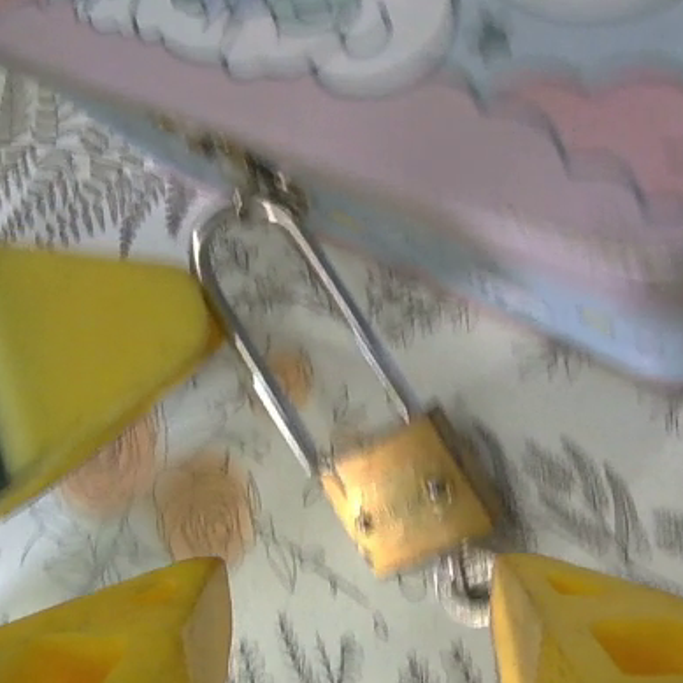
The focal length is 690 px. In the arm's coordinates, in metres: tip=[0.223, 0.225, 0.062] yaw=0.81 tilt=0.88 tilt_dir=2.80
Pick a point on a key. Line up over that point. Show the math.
Key: pixel (460, 580)
Where the gripper would land: (475, 581)
Offset right in the image ≈ -0.003 m
Offset up in the image ≈ 0.000 m
Image right, in the arm's axes = (cos(yaw), sin(yaw)) = (cos(0.81), sin(0.81)) = (0.689, 0.724)
Image up, in the arm's axes = (-sin(yaw), cos(yaw)) = (-0.724, 0.689)
Move = offset right × image right + offset up × image up = -0.003 × (0.689, 0.724) + 0.000 × (-0.724, 0.689) = (-0.002, -0.002) m
New position = tip + move = (0.223, 0.225) + (-0.002, -0.002) = (0.221, 0.223) m
Distance to move = √((-0.002)² + (-0.002)²) = 0.003 m
Lined up already (within 0.02 m)? 0.003 < 0.02, so yes
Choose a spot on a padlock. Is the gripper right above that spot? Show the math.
Padlock: pixel (401, 496)
Where the gripper would land: (475, 581)
Offset right in the image ≈ -0.010 m
Offset up in the image ≈ 0.016 m
Image right, in the arm's axes = (cos(yaw), sin(yaw)) = (cos(0.81), sin(0.81)) = (0.689, 0.724)
Image up, in the arm's axes = (-sin(yaw), cos(yaw)) = (-0.724, 0.689)
Move = offset right × image right + offset up × image up = -0.010 × (0.689, 0.724) + 0.016 × (-0.724, 0.689) = (-0.018, 0.004) m
New position = tip + move = (0.223, 0.225) + (-0.018, 0.004) = (0.205, 0.229) m
Distance to move = √((-0.018)² + 0.004²) = 0.018 m
Lined up (within 0.02 m)? 0.018 < 0.02, so yes
